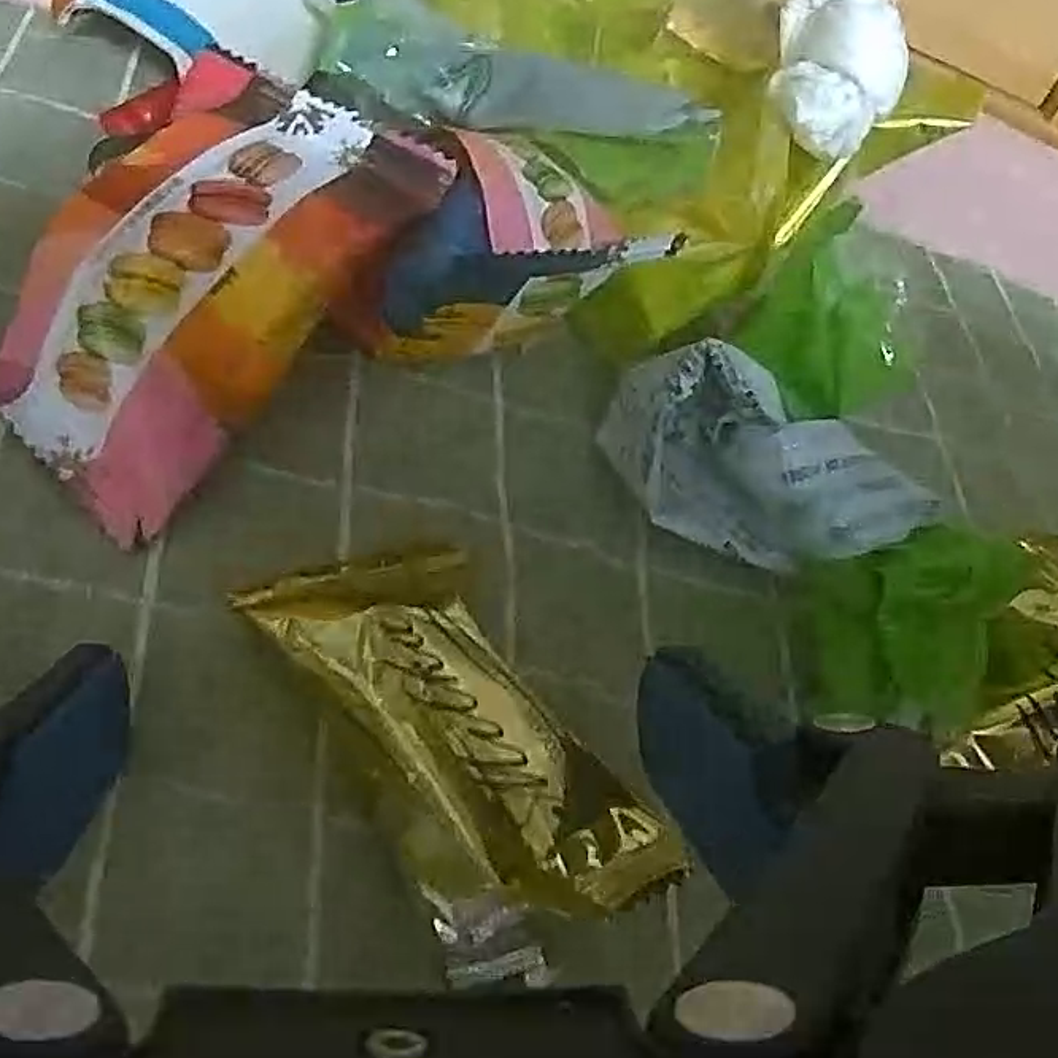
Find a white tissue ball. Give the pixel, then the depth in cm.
(841,56), 26.4 centimeters

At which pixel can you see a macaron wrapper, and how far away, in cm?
(166,286), 18.8 centimeters

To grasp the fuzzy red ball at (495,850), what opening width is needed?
I can't tell, because I don't see any fuzzy red ball.

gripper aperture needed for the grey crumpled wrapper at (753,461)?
For the grey crumpled wrapper at (753,461), the width is 2.9 centimeters.

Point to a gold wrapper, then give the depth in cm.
(467,747), 15.8 centimeters

